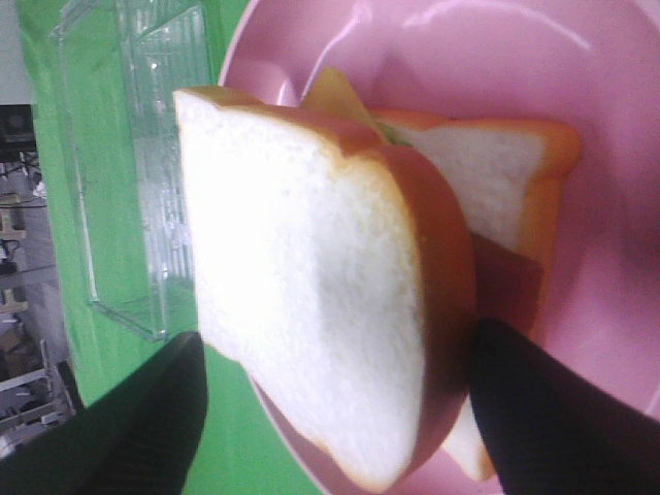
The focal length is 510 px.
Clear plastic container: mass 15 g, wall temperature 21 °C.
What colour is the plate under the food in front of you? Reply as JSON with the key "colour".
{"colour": "pink"}
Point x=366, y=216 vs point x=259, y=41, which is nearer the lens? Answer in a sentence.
Between point x=366, y=216 and point x=259, y=41, the lens is nearest to point x=366, y=216.
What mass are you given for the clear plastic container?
The clear plastic container's mass is given as 15 g.
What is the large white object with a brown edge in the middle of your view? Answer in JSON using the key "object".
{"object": "slice of bread"}
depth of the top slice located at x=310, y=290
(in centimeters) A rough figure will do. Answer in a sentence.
The image puts the top slice located at x=310, y=290 at a depth of 14 centimeters.
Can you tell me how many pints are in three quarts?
There are six pints in three quarts.
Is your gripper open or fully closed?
Open, around the bread
